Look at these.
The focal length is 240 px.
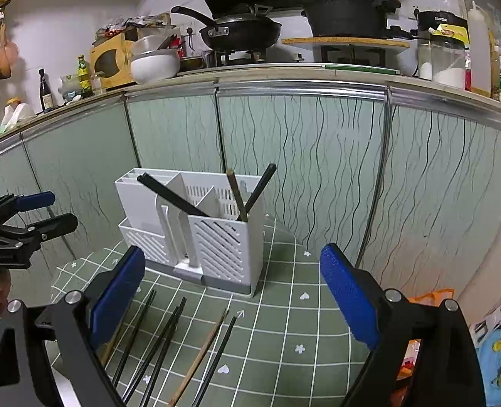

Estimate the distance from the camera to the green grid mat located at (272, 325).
Roughly 32.8 centimeters
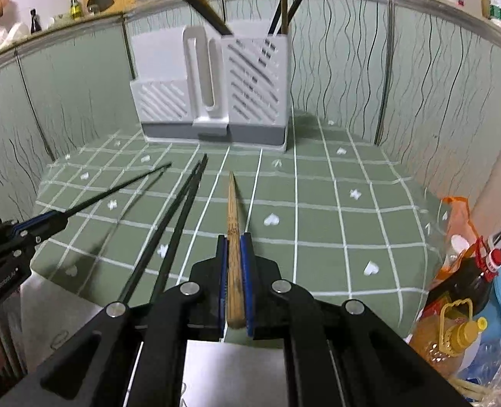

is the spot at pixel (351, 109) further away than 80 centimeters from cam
No
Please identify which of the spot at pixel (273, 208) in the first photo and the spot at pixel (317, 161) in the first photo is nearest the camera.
The spot at pixel (317, 161) in the first photo
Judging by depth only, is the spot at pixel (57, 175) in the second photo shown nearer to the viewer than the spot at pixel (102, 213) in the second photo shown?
No
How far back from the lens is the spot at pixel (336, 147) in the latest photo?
Roughly 34.2 centimeters
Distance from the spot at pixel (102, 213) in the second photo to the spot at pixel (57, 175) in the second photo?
Roughly 17.6 centimeters
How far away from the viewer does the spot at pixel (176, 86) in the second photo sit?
Roughly 29.3 centimeters
